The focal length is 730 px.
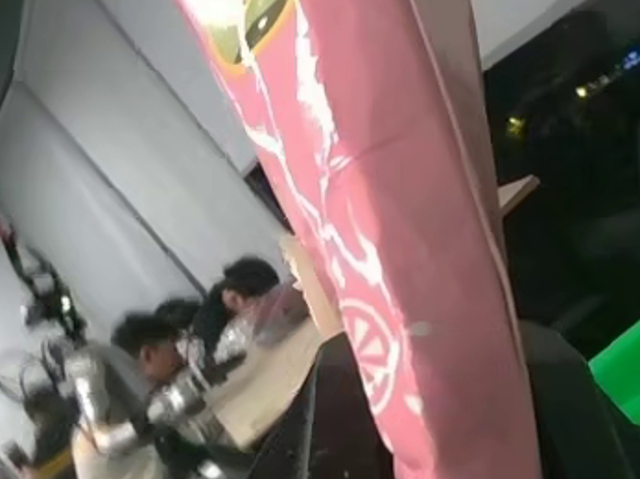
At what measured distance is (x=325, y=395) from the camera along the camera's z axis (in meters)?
0.070

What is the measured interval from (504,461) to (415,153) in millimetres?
26

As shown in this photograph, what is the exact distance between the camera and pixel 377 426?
0.215 feet

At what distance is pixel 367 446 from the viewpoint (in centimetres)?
6.4

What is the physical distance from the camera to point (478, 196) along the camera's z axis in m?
0.059

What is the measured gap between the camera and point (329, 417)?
2.67 inches

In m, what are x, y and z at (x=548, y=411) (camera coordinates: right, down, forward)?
(0.022, 0.017, 0.067)

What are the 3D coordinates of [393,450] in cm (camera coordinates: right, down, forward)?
(0.6, 1.8, 6.0)

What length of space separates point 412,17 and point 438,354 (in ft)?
0.091

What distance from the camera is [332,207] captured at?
0.061 meters

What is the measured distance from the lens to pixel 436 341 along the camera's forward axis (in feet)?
0.189

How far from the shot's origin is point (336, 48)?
0.060m

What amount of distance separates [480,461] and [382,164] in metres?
0.025

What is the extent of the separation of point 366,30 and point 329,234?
0.056 feet

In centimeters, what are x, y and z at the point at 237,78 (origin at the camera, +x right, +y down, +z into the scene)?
(-0.8, -1.5, 6.9)

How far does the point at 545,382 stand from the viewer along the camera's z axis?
0.234ft
